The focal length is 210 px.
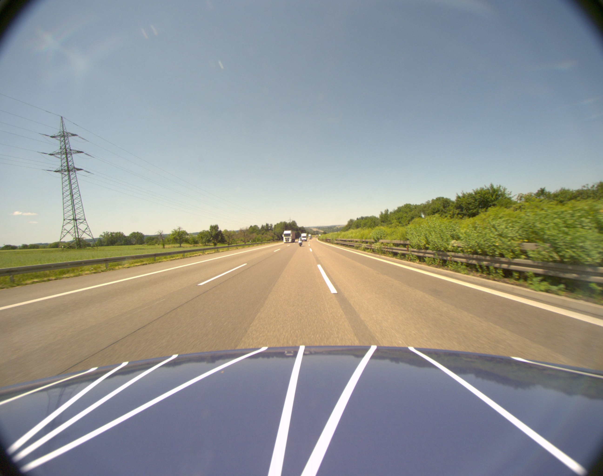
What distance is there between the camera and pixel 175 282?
866 cm

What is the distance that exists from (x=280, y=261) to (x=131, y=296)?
9.18 metres

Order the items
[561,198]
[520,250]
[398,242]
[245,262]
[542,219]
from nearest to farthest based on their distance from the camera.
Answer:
[542,219] < [520,250] < [398,242] < [245,262] < [561,198]

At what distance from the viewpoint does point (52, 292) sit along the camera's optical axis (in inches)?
303

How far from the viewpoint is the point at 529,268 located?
5.26 metres

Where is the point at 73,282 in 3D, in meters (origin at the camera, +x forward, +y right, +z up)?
(9.47, -10.27, -1.90)

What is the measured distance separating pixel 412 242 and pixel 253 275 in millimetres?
8209

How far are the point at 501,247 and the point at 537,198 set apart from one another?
42.9 metres

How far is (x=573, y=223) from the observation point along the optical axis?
187 inches

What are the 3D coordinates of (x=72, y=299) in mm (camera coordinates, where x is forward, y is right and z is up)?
(6545, -7106, -1838)

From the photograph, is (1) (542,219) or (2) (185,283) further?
(2) (185,283)

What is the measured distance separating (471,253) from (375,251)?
8.89 m

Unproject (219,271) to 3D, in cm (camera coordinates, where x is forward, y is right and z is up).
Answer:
(1113, -437, -164)

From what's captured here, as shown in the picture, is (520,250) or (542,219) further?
(520,250)

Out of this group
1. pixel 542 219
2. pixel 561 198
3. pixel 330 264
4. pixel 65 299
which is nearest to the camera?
pixel 542 219

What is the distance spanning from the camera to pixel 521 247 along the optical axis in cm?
572

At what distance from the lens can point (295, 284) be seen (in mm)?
7614

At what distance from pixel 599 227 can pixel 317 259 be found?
1258 centimetres

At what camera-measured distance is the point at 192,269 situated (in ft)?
41.2

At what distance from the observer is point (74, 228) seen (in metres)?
62.4

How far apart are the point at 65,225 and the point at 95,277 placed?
7938 cm

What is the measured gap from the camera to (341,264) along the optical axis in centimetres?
1230

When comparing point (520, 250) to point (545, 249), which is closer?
point (545, 249)
